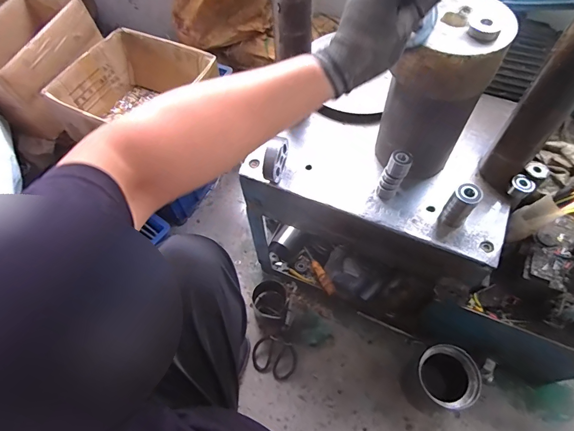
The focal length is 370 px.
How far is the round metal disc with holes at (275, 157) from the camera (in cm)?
64.1
